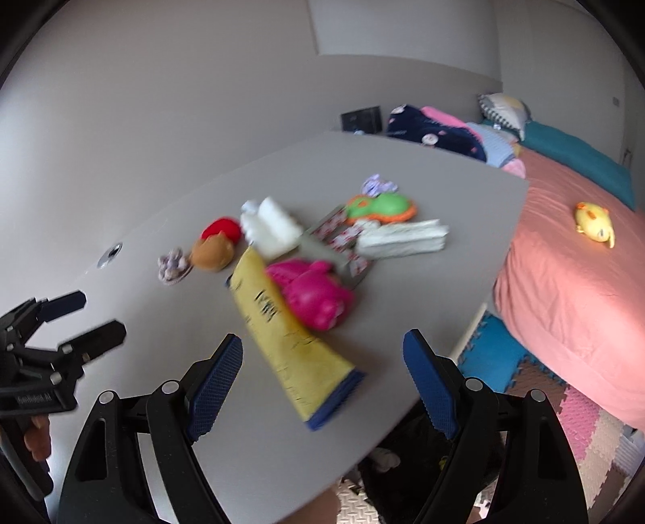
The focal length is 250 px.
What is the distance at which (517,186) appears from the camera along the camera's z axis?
27.5 centimetres

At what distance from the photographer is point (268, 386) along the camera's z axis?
5.76 inches

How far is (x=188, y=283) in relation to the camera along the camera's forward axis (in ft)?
0.755

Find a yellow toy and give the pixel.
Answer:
(594, 222)

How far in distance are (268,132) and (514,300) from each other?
0.901 m

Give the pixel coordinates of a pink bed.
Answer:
[572, 262]

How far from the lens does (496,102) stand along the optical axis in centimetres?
107.4

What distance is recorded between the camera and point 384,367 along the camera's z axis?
0.144m

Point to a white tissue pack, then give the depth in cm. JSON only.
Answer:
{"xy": [403, 238], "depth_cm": 18.6}

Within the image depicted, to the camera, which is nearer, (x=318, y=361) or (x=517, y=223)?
(x=318, y=361)

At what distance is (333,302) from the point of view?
14.8cm

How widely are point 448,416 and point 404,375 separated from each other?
0.257 ft

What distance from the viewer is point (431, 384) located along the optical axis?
0.079 meters

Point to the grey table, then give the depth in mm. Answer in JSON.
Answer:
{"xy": [250, 452], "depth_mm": 115}

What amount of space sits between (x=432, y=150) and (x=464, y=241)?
0.277 meters

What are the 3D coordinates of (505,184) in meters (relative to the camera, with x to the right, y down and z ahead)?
(0.274, -0.130, 0.280)

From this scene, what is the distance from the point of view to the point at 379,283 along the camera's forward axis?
193 millimetres

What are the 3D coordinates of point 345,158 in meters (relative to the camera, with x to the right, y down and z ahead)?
(0.040, -0.196, 0.398)

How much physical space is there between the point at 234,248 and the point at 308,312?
0.477 feet

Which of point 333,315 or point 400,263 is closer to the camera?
point 333,315

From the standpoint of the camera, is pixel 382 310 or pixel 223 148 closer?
pixel 382 310
